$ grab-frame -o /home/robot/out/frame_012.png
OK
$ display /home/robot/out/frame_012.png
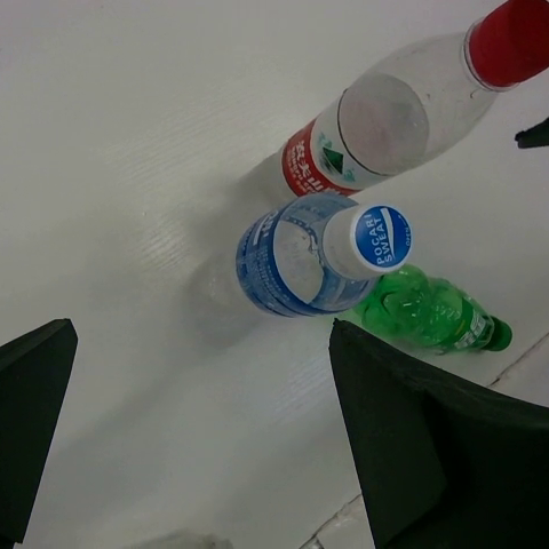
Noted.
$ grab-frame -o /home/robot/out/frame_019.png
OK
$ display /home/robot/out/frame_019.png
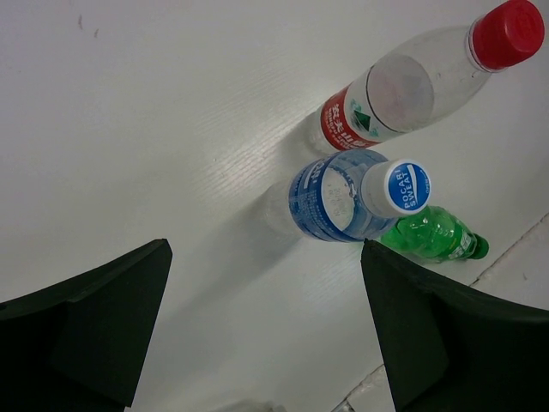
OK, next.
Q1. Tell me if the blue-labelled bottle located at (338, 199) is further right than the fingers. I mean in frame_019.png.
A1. Yes

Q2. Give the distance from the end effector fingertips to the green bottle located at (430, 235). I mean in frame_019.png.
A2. Around 10.1 in

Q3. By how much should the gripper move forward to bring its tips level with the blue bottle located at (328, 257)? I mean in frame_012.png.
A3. Around 1.8 in

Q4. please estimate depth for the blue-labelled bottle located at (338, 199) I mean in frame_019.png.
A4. Around 8.0 in

